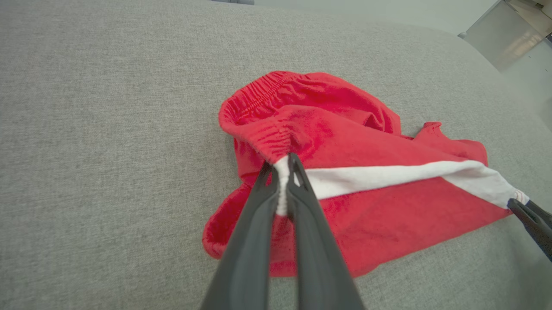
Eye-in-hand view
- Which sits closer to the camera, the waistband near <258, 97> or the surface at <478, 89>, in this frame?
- The waistband near <258, 97>
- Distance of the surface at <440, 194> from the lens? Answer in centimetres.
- Approximately 18.0 centimetres
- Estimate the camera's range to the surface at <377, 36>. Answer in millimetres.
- Approximately 327 millimetres
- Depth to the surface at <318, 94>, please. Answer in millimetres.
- Approximately 175 millimetres
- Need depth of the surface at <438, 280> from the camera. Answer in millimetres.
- Approximately 161 millimetres
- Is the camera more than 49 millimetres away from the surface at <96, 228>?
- Yes
